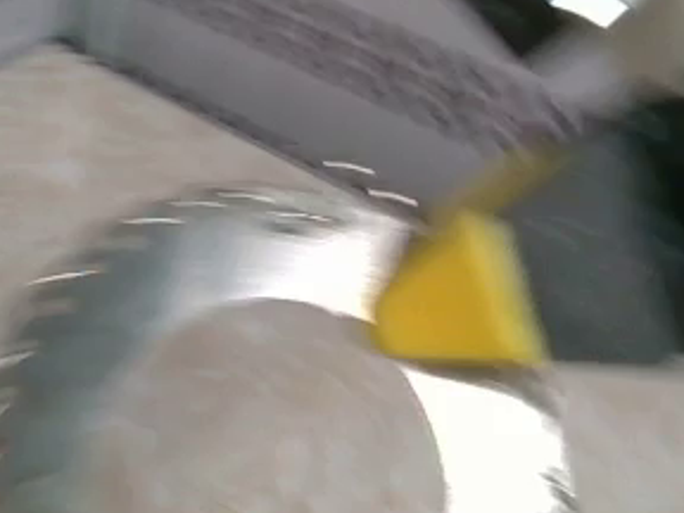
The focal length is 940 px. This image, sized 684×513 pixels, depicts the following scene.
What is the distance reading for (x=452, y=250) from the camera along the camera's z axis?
212 millimetres

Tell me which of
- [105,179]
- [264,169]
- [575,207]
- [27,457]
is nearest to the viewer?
[27,457]

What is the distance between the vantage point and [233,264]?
0.704 feet

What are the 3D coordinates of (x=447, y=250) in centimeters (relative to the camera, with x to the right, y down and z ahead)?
(2.3, -0.1, 21.3)

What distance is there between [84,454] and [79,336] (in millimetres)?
25

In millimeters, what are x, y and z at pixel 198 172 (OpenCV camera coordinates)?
(-108, -63, 696)

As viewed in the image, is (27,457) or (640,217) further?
(640,217)

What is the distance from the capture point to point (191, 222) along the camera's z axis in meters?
0.21

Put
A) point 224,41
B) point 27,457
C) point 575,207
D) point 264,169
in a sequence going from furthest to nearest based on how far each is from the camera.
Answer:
point 224,41
point 264,169
point 575,207
point 27,457

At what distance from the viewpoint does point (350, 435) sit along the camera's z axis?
1.724 feet

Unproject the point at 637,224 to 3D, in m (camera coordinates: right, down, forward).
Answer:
(0.067, -0.007, 0.220)

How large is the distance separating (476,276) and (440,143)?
0.56m

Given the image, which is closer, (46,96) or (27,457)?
(27,457)

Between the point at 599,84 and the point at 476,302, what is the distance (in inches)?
20.42

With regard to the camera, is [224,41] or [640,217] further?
[224,41]

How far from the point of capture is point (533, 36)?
0.25 m

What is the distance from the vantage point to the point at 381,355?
0.22 m

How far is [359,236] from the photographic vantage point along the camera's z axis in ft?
0.75

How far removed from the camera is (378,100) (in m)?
0.77

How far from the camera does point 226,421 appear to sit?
509 mm

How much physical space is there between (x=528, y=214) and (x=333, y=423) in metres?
0.34

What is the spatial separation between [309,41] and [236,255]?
0.59 m

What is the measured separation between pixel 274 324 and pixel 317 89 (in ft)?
0.92
